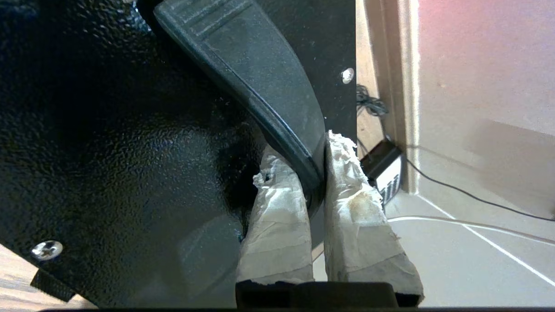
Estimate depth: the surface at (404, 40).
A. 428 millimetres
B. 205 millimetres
A
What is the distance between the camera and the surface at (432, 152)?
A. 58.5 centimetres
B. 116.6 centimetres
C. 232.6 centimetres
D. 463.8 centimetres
A
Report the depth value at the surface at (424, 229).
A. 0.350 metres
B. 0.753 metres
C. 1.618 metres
B
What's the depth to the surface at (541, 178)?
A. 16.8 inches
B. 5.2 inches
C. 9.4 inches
A
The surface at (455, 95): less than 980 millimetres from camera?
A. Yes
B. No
A
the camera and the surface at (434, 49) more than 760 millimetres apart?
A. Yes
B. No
B
